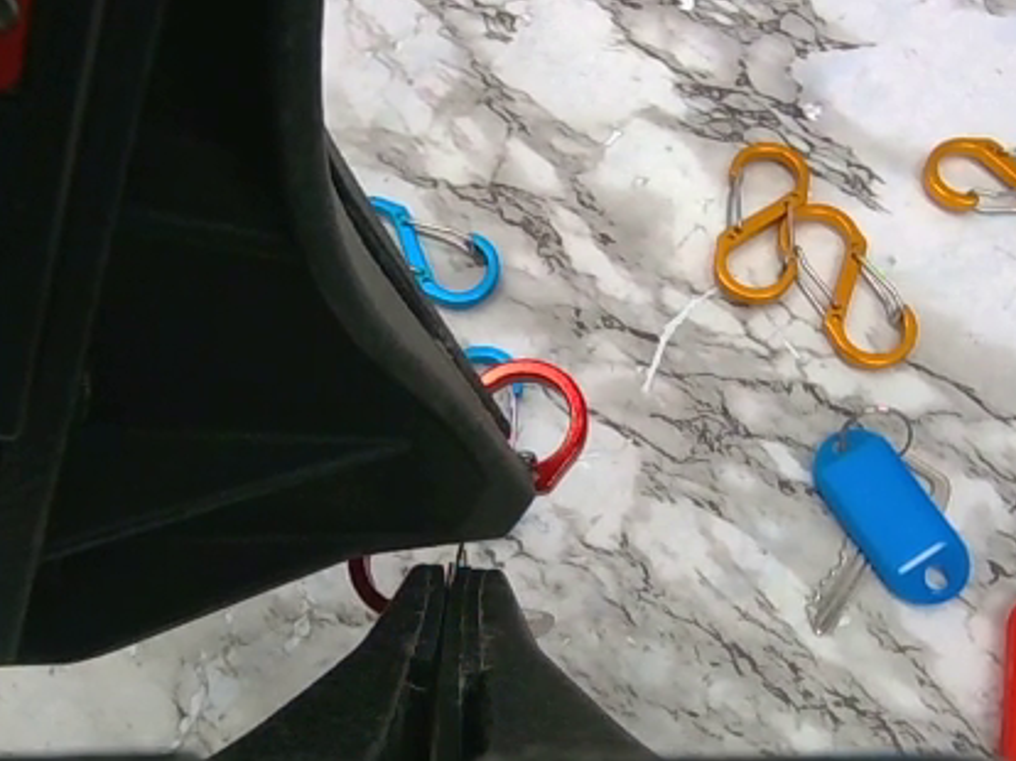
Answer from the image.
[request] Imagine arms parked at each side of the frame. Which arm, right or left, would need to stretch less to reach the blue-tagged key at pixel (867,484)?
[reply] right
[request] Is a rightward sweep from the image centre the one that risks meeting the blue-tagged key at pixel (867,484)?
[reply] yes
